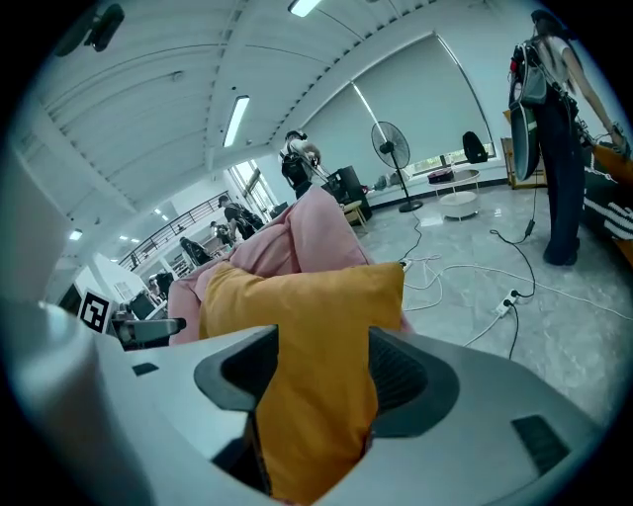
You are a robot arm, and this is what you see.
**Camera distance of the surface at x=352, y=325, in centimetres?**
The camera is 14.0 centimetres from the surface at x=352, y=325.

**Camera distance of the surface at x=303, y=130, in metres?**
Somewhere near 3.074 metres.

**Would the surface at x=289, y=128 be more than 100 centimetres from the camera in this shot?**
yes

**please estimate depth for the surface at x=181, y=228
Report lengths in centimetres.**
Somewhere near 541.4 centimetres.

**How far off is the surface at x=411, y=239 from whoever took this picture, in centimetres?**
148.7 centimetres, roughly.

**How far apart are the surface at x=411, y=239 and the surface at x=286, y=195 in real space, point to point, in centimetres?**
Straight line: 418.7 centimetres.

